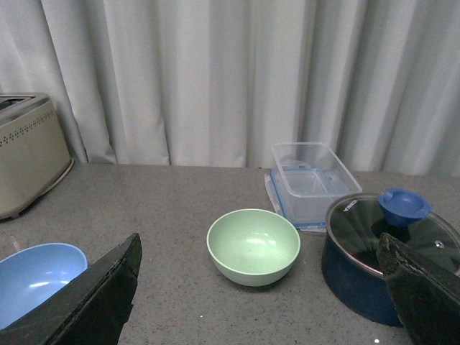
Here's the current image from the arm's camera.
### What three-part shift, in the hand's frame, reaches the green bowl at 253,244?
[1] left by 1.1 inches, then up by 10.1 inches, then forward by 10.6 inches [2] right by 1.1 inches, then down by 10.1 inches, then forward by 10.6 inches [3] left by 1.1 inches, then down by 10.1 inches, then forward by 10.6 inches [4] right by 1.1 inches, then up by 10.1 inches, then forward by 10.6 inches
2

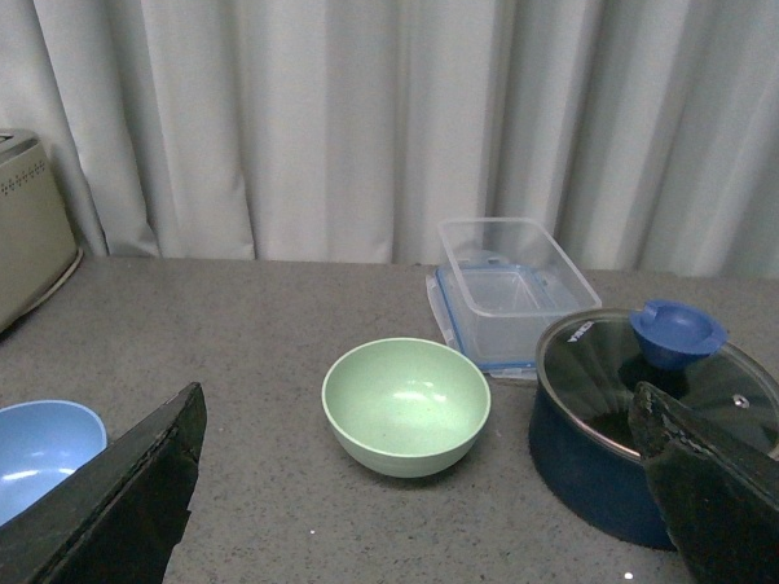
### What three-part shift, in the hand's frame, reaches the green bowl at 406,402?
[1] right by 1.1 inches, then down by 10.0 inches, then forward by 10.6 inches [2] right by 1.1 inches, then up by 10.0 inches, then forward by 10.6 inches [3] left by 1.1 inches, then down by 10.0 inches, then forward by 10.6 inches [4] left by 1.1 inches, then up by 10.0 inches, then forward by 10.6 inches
1

